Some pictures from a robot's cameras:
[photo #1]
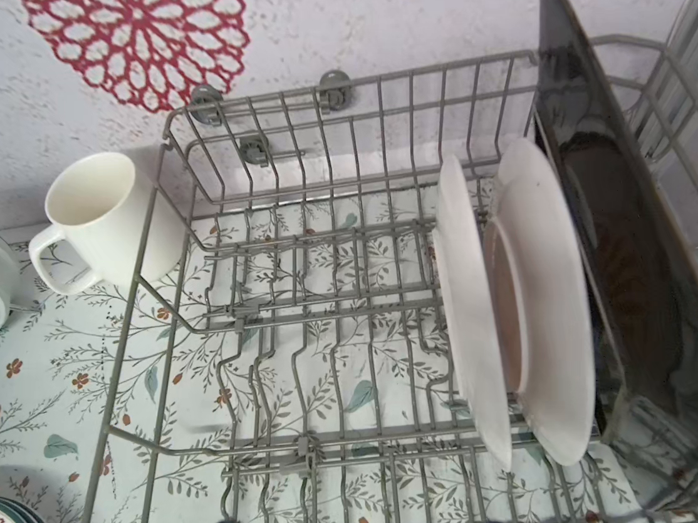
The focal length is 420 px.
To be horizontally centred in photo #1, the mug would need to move right.
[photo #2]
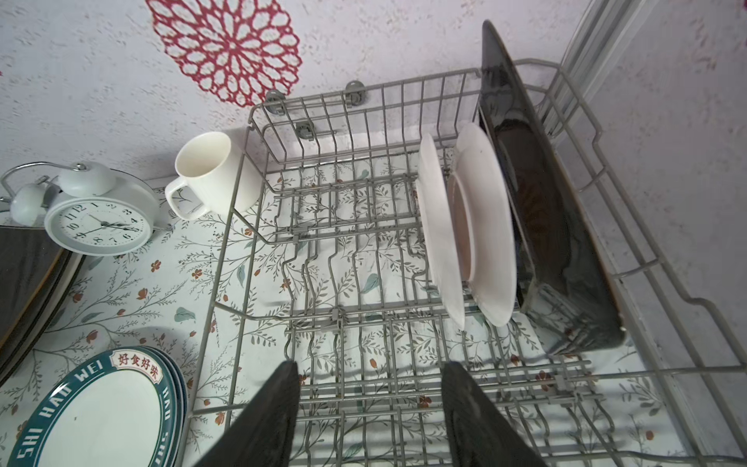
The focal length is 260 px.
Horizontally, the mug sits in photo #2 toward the left.
